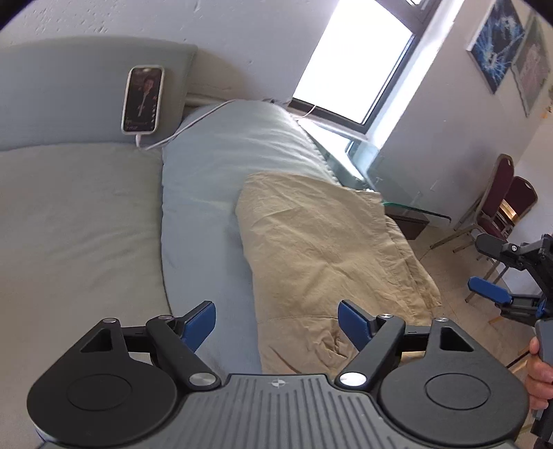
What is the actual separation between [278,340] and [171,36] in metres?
0.738

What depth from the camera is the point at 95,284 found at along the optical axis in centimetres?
23.5

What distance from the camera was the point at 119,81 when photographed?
0.403m

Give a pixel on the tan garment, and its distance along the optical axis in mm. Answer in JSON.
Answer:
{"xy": [328, 249], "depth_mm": 294}

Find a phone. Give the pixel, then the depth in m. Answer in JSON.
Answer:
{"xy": [142, 99], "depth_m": 0.442}

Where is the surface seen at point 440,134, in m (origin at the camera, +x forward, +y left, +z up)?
(1.042, -0.822, 0.552)

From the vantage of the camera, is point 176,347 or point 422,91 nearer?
point 176,347

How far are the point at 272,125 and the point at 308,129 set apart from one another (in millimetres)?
363

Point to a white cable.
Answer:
(179, 131)

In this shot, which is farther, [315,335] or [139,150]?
[139,150]

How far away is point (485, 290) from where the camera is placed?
0.707 feet

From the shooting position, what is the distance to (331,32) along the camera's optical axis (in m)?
0.684

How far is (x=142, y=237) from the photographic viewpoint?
32.0cm

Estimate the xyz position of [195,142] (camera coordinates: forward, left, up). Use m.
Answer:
(0.454, 0.165, 0.193)

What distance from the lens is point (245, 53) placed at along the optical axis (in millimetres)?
585

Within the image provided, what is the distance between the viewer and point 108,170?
379mm

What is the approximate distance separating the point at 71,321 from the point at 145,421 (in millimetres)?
241

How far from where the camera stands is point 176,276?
285 mm

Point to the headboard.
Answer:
(69, 86)

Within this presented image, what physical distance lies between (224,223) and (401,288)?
23.7 centimetres

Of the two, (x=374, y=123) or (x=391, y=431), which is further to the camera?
(x=374, y=123)

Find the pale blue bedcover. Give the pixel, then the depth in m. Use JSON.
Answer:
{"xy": [207, 193], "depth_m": 0.357}
